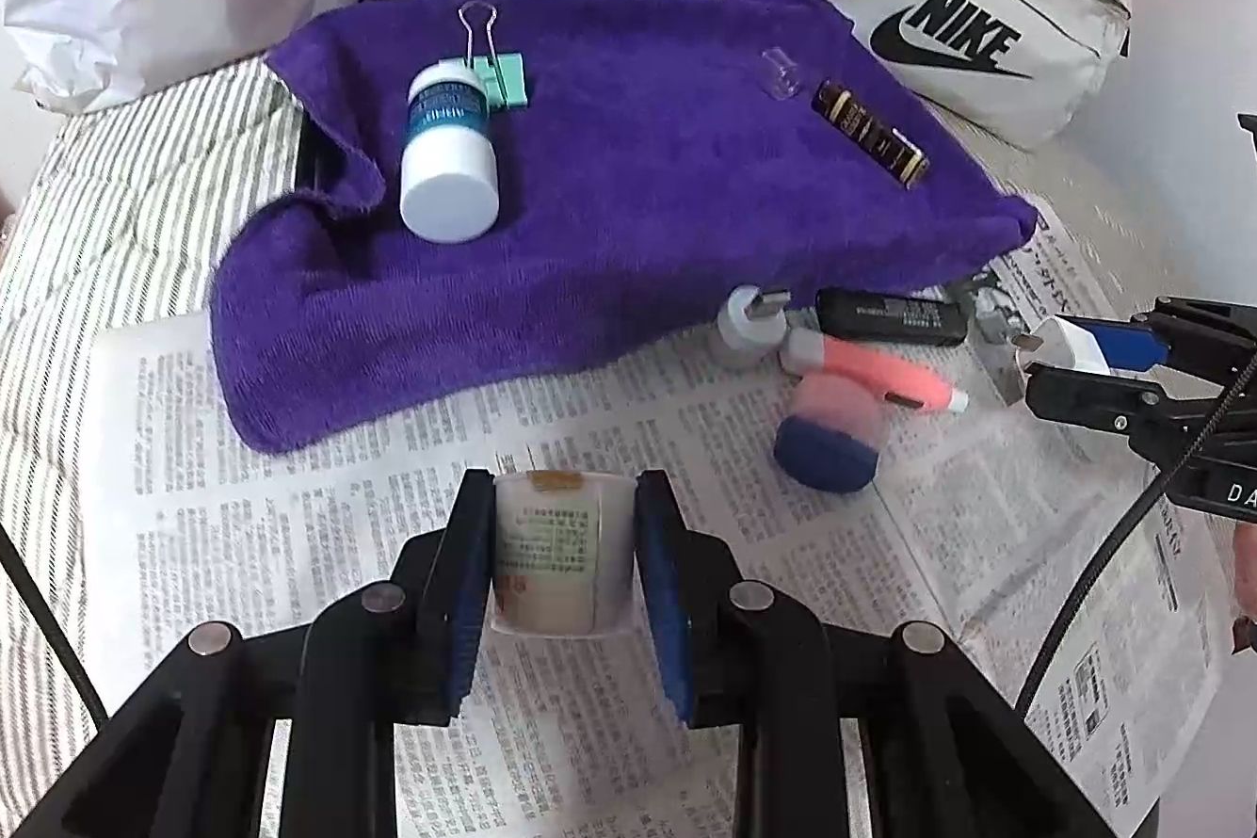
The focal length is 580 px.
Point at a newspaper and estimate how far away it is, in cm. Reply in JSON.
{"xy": [272, 535], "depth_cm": 15.1}
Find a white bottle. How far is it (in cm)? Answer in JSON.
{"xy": [448, 158], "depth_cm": 19.2}
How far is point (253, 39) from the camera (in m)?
0.276
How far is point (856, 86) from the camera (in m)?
0.311
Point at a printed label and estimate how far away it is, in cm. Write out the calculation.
Location: (564, 554)
Opposite edges: (496, 554), (595, 536)
Size in the image = √((595 - 496)² + (554 - 536)²) = 101 px
Real size ≈ 1.8 cm
Depth = focal length · real size / size in the image = 580 · 1.8 / 101 = 10.3 cm
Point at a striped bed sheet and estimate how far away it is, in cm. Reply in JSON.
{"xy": [103, 215], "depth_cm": 21.3}
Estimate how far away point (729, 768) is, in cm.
12.3
